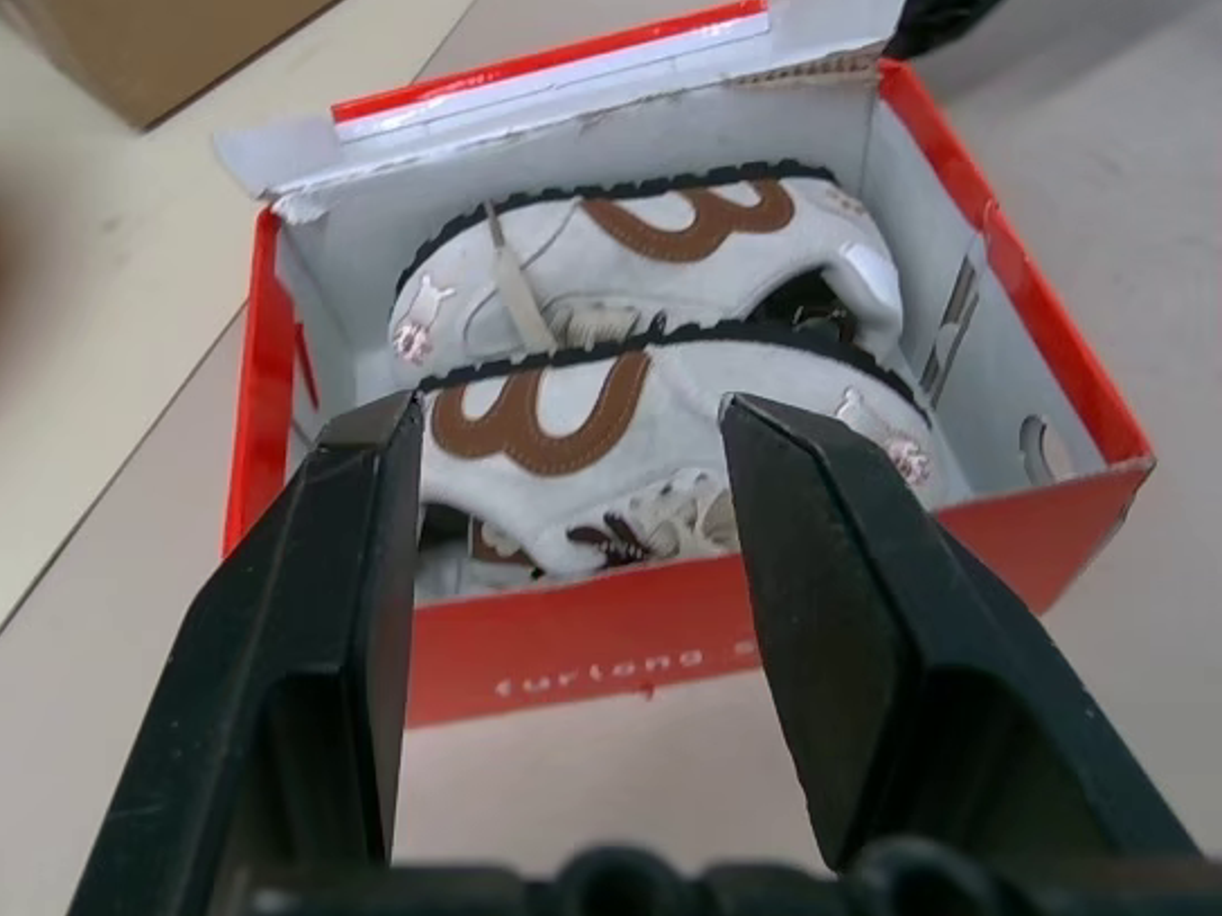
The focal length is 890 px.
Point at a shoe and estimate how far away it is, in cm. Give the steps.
Location: (550, 271)
Edge pixels: (400, 284), (890, 256)
Span in the image = sqrt((890 - 400)**2 + (284 - 256)**2) = 491 px
Real span ~ 13.9 cm
Depth = focal length * real span / span in the image = 890 * 13.9 / 491 = 25.2 cm
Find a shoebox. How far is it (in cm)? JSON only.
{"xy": [750, 79], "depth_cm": 25.2}
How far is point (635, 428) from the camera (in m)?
0.211
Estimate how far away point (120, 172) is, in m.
0.457
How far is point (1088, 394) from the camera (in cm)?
18.3
